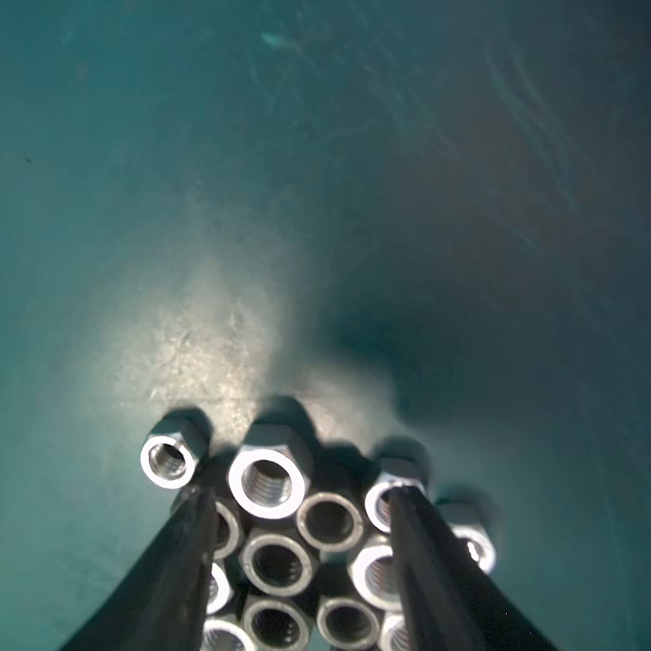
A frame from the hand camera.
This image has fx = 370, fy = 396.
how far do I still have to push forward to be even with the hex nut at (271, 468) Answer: Still 0.9 inches.
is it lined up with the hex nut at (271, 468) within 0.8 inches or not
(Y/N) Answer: Y
